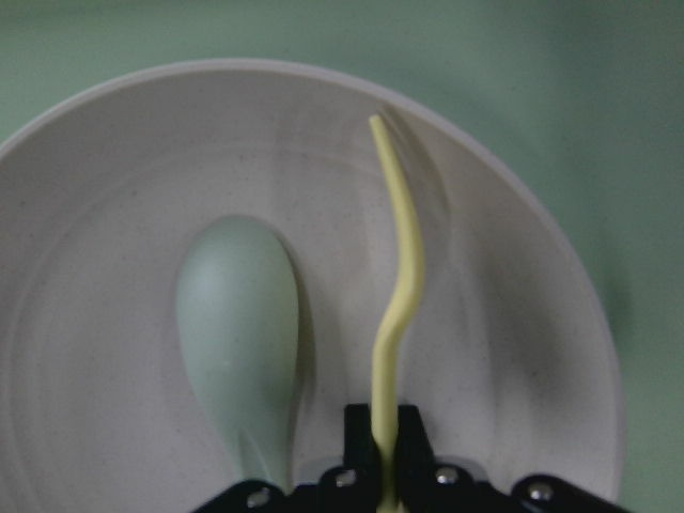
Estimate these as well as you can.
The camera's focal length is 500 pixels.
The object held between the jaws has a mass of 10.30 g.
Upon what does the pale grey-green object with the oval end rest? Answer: It rests on the round, light-coloured plate.
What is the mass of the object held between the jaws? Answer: The mass of the object held between the jaws is 10.30 g.
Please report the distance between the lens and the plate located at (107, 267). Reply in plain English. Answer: The plate located at (107, 267) sits about 15.1 centimeters away.
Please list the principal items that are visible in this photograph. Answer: Plate, pale green spoon, pale yellow utensil, black gripper
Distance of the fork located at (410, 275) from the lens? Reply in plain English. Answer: Close to 14.5 centimeters.
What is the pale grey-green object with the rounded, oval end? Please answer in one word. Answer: Spoon
